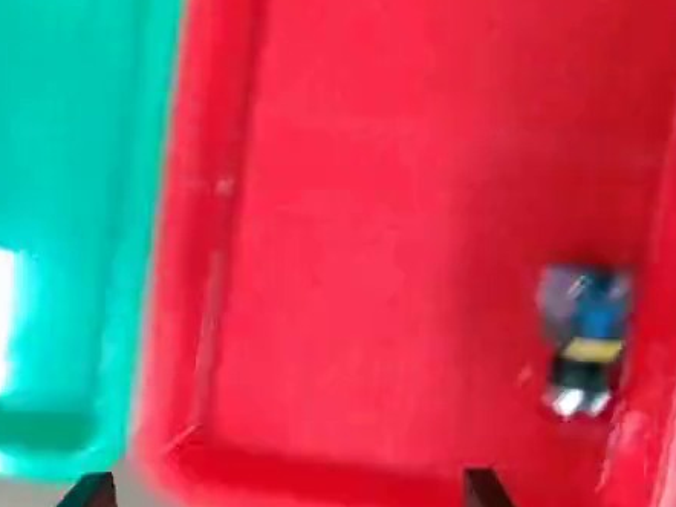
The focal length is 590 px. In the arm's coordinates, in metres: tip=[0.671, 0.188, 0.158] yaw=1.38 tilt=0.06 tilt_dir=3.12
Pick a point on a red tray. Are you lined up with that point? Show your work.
Red tray: pixel (292, 486)
Going straight down, the gripper lands at: (315, 354)
Error right in the image ≈ -0.012 m
Error up in the image ≈ -0.061 m
Image right, in the arm's axes = (cos(yaw), sin(yaw)) = (cos(1.38), sin(1.38)) = (0.190, 0.982)
Image up, in the arm's axes = (-sin(yaw), cos(yaw)) = (-0.982, 0.190)
Move = error right × image right + error up × image up = -0.012 × (0.190, 0.982) + (-0.061) × (-0.982, 0.190) = (0.058, -0.023) m
Target = tip + move = (0.671, 0.188) + (0.058, -0.023) = (0.729, 0.165) m
Length of the move = √(0.058² + (-0.023)²) = 0.062 m
Lined up (within 0.02 m)? 0.062 ≥ 0.02, so no
